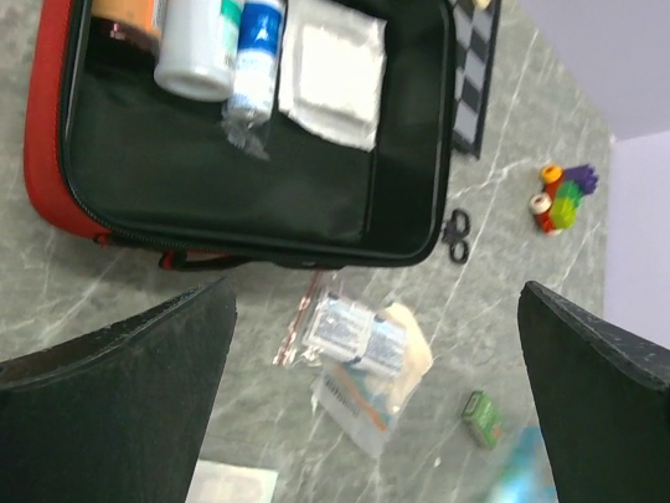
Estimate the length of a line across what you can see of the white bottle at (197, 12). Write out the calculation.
Real span ~ 4.2 cm
Endpoints: (166, 9), (240, 18)
Apparent span = sqrt((240 - 166)**2 + (18 - 9)**2) = 75 px
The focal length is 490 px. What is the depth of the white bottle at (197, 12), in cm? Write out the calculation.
Depth = focal length * real span / apparent span = 490 * 4.2 / 75 = 27.4 cm
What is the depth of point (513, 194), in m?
0.653
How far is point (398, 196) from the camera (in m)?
0.405
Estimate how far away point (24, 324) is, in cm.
25.6
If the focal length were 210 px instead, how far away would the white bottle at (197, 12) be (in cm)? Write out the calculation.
Depth = focal length * real span / apparent span = 210 * 4.2 / 75 = 11.8 cm
